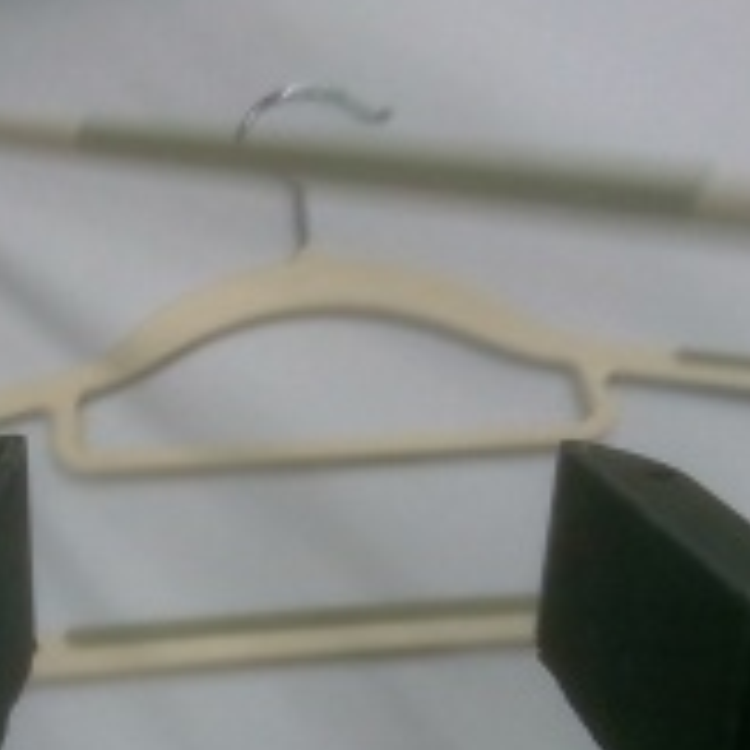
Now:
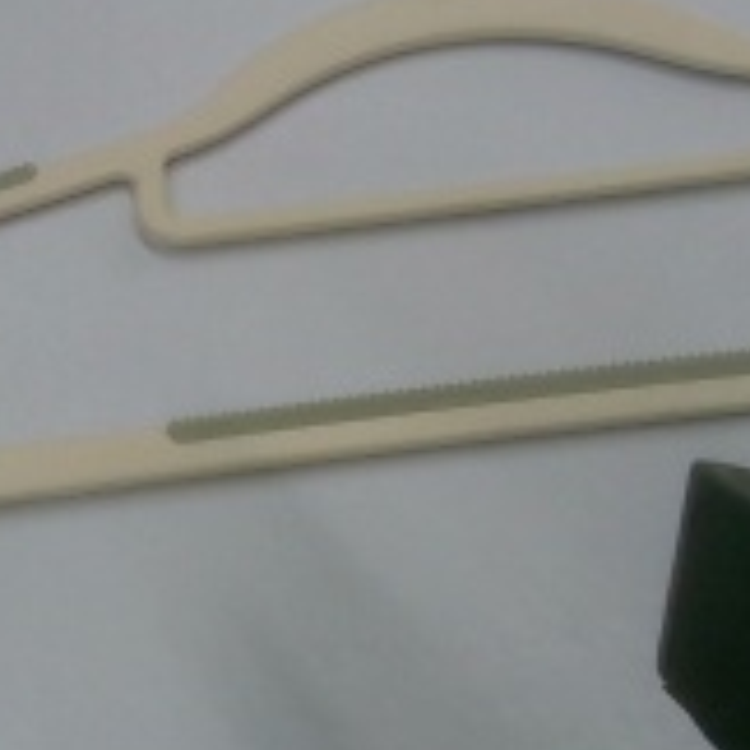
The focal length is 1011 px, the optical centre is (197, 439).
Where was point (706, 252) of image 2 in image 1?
[496, 508]
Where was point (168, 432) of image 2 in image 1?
[66, 638]
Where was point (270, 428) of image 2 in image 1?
[148, 637]
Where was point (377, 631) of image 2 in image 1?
out of view
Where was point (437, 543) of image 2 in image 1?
[272, 741]
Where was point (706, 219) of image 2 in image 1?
[498, 481]
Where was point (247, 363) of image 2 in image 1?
[134, 580]
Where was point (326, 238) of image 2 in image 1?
[204, 476]
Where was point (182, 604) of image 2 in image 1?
out of view
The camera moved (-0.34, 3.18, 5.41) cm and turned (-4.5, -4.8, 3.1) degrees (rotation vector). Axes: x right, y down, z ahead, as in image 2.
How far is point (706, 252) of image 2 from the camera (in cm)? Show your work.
In image 1: (496, 508)
Lens distortion: small
Corrected for the turn = (496, 508) rotated by (4.5, 4.8, -3.1) degrees = (591, 410)
Disparity in y = 410 - 252 = 158 px
Pixels from centre = 410 - 439 = -29 px
Depth = (focal length * move down - pixels from centre * move ahead) / disparity = (1011 * 3.18 - (-29) * 5.41) / 158 = (3214.98 - (-156.89)) / 158 = 3371.87 / 158 = 21.3 cm
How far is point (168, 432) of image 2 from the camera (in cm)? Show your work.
In image 1: (66, 638)
Lens distortion: small
Corrected for the turn = (66, 638) rotated by (4.5, 4.8, -3.1) degrees = (161, 560)
Disparity in y = 560 - 432 = 128 px
Pixels from centre = 560 - 439 = 121 px
Depth = (focal length * move down - pixels from centre * move ahead) / disparity = (1011 * 3.18 - 121 * 5.41) / 128 = (3214.98 - 654.61) / 128 = 2560.37 / 128 = 20.0 cm
